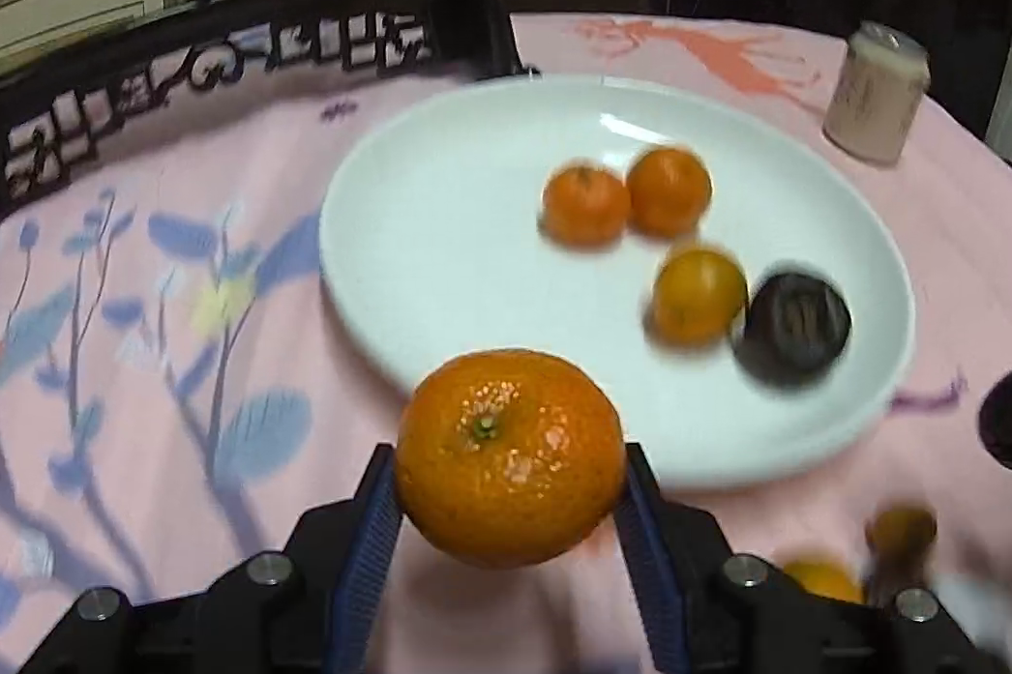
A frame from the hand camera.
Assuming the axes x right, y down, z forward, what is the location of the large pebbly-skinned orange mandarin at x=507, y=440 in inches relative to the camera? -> (0.0, 0.9, 3.9)
